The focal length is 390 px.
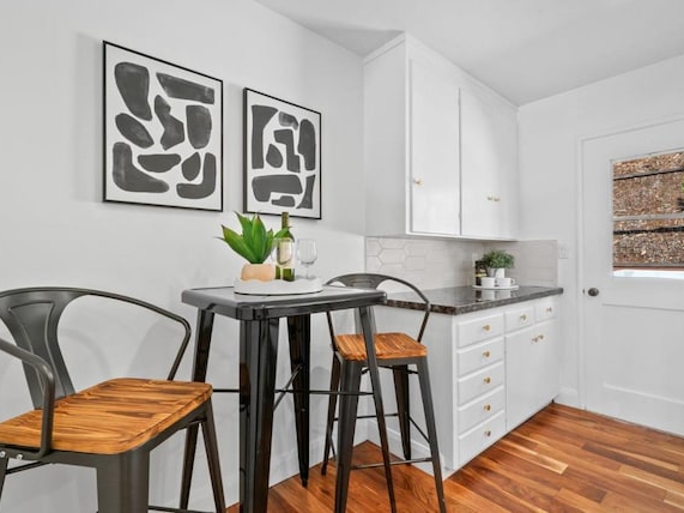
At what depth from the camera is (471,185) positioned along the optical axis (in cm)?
269

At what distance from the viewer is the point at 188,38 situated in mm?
1720

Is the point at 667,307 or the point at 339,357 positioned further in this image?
the point at 667,307

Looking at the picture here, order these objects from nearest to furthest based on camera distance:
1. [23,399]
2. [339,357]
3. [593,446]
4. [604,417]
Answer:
[23,399], [339,357], [593,446], [604,417]

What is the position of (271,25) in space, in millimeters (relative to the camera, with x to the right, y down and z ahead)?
(-363, -1188, 2013)

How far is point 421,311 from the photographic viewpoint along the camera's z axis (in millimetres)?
2142

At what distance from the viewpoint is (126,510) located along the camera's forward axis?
855 mm

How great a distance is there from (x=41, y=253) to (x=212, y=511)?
1289 mm

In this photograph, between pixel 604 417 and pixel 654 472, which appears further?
pixel 604 417

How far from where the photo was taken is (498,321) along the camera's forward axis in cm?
228

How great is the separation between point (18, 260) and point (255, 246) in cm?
78

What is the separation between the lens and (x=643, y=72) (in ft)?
8.56

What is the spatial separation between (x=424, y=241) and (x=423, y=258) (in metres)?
0.12

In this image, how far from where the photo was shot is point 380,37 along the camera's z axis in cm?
224

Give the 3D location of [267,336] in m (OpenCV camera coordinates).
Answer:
(-0.22, 0.24, 1.16)

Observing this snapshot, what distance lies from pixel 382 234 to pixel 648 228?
182 cm

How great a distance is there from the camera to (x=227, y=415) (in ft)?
6.04

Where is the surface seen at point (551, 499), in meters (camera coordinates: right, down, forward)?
(0.99, 1.14, 1.83)

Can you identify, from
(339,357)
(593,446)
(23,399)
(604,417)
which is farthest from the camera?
(604,417)

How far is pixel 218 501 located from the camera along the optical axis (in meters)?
1.22

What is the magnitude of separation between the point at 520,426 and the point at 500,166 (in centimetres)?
188

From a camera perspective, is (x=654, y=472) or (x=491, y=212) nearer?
(x=654, y=472)

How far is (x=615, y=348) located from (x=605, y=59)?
196 cm
